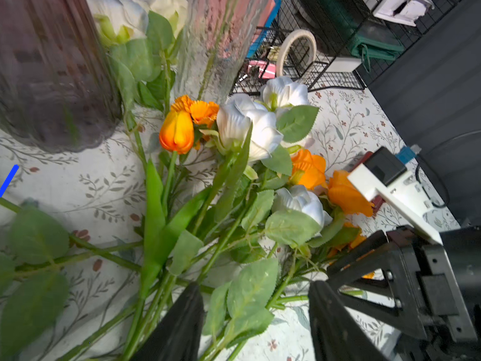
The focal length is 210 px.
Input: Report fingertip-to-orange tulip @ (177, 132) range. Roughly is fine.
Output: 0.17m.
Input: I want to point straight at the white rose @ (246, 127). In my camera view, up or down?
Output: Up.
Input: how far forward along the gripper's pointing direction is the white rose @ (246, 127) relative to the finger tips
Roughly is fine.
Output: 0.14m.
